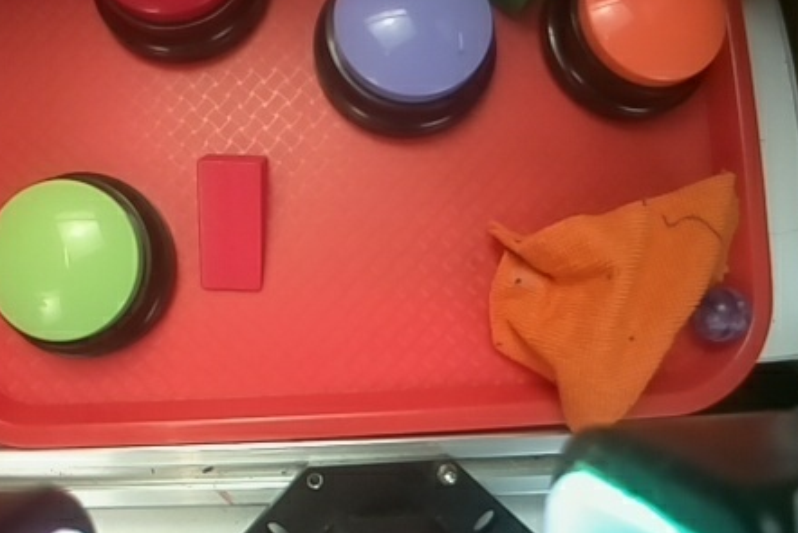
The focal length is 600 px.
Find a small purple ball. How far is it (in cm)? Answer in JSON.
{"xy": [723, 315], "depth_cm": 27.9}
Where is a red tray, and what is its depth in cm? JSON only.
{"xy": [329, 376], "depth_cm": 29.3}
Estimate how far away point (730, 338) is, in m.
0.29
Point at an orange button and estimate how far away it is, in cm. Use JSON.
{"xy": [650, 20], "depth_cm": 26.2}
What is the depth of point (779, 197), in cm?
30.1
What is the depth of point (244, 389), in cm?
29.3
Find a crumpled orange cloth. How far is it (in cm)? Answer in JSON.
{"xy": [614, 297], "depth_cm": 24.2}
